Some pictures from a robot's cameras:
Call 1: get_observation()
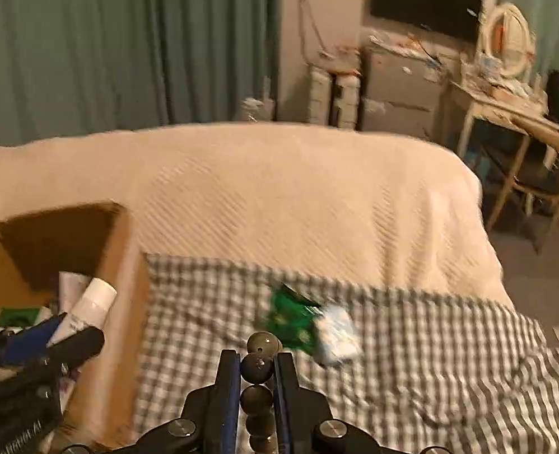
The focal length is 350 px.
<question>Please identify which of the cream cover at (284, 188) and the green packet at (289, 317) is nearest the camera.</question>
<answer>The green packet is closest.</answer>
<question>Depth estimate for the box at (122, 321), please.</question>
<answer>It's roughly 0.305 meters from the lens.</answer>
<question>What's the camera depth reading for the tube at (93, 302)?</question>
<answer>Estimated at 0.179 meters.</answer>
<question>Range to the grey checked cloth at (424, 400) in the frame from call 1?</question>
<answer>0.338 meters.</answer>
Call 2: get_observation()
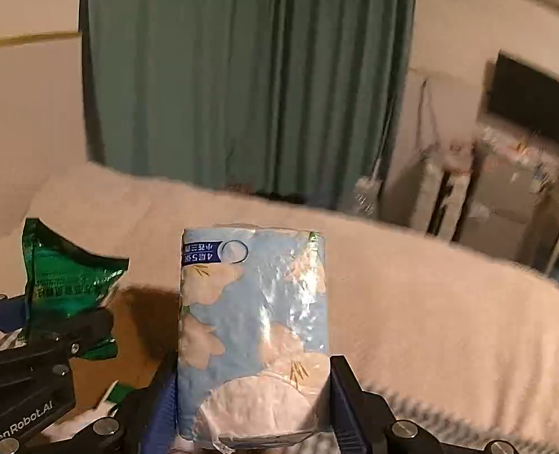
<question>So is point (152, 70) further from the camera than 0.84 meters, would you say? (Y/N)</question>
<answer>Y</answer>
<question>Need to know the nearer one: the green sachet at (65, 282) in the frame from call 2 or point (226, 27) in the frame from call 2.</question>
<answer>The green sachet at (65, 282) in the frame from call 2 is closest.</answer>
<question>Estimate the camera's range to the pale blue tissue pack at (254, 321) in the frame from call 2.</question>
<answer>Roughly 0.084 meters.</answer>
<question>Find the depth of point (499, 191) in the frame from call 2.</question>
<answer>Its depth is about 1.617 meters.</answer>
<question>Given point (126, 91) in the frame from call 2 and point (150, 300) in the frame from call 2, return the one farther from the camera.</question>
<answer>I think point (126, 91) in the frame from call 2.</answer>
